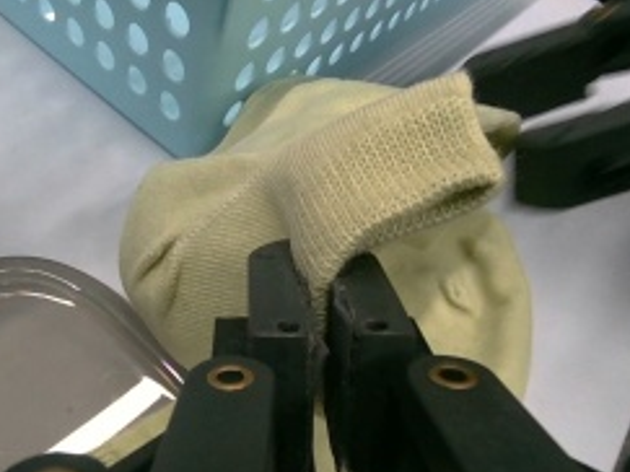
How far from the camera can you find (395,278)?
18.6cm

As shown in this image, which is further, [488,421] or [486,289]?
[486,289]

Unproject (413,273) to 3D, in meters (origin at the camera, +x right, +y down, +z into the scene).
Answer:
(0.031, 0.012, 0.189)

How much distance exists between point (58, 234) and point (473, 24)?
0.251 m

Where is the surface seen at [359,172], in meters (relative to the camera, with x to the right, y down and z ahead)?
(0.007, -0.011, 0.100)

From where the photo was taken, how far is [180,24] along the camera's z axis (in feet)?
0.496

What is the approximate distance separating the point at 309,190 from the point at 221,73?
73 millimetres

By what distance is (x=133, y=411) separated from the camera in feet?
0.441

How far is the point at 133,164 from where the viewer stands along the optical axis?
7.26 inches

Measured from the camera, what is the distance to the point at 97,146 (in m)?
0.185

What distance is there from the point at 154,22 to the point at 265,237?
8.1 centimetres

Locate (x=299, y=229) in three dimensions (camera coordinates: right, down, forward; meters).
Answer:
(-0.003, -0.001, 0.103)

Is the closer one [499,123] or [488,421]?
[488,421]

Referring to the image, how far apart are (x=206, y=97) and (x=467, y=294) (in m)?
0.105

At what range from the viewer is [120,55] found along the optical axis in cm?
17.4

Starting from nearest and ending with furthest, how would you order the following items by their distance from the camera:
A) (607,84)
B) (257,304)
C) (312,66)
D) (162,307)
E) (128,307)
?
(257,304) < (162,307) < (128,307) < (312,66) < (607,84)

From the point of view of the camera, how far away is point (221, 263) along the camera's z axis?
0.118 meters

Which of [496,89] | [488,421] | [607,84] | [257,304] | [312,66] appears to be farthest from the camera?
[607,84]

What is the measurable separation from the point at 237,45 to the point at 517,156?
79 millimetres

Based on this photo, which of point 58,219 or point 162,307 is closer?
point 162,307

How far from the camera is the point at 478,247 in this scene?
0.651 feet

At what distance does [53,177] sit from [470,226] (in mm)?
140

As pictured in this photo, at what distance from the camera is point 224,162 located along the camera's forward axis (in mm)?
130
